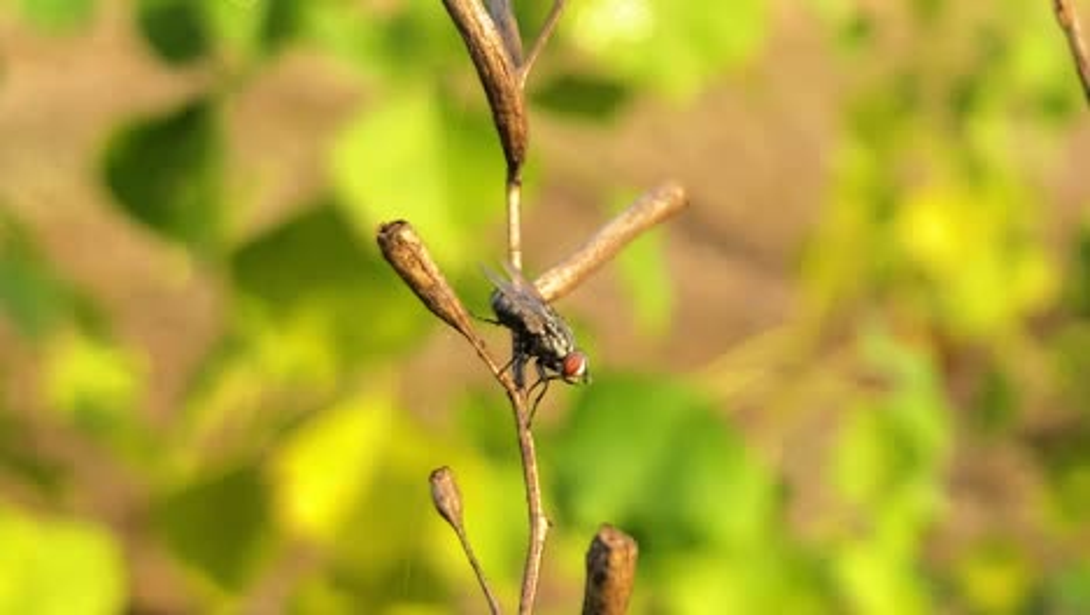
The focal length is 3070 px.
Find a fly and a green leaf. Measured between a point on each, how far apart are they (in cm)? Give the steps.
Fly: pixel (536, 334), depth ≈ 18.0 cm
Green leaf: pixel (660, 467), depth ≈ 48.7 cm
Offset in the image plane ≈ 3.0 cm
Depth offset = 48.7 - 18.0 = 30.7 cm
Distance = √(offset in the image plane² + depth offset²) = √(3.0² + 30.7²) = 30.8 cm
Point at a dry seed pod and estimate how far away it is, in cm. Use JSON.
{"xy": [422, 273], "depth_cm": 16.7}
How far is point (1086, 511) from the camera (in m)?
0.697
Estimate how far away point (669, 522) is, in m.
0.482
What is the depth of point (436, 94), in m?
0.479
